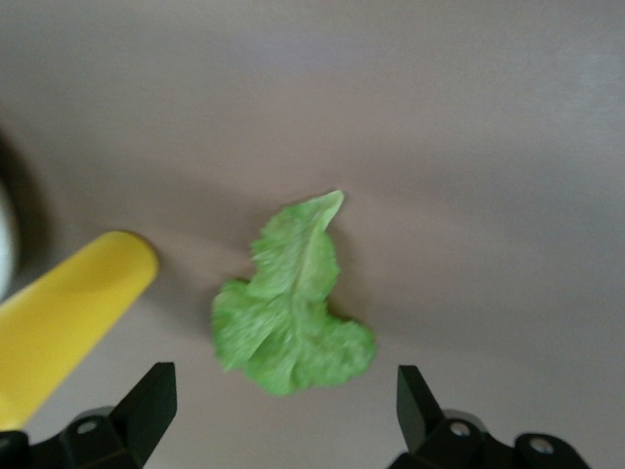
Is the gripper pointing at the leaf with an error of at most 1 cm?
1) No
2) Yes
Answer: 1)
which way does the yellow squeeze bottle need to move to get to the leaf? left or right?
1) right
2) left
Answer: 1)
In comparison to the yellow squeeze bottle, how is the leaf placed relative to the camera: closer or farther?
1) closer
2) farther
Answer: 2)
